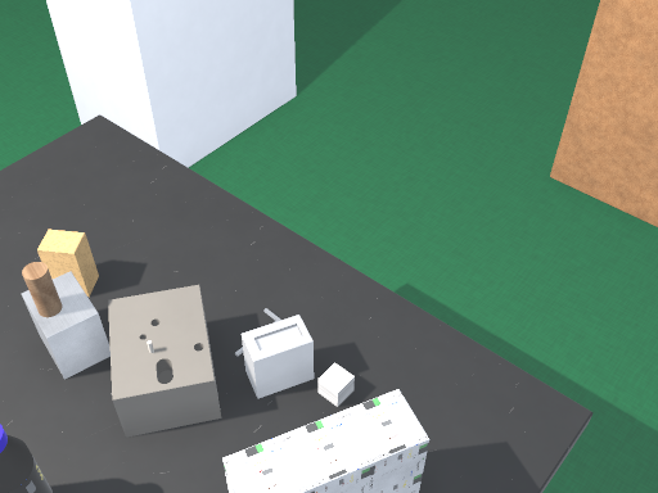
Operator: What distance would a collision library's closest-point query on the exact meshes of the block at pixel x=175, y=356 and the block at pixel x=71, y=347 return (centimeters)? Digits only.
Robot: 1.0
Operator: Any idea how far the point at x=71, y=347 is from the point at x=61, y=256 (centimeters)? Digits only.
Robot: 12.0
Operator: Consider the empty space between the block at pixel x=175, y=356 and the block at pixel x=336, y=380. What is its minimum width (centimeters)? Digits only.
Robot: 10.9
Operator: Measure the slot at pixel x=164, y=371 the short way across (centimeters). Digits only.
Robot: 1.6
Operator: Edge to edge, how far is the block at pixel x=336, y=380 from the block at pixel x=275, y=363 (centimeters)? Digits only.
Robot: 1.6
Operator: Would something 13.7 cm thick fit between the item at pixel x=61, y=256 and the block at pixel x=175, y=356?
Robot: no
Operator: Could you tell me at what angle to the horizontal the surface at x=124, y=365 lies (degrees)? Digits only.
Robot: 0
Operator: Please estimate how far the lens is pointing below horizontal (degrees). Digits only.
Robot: 46
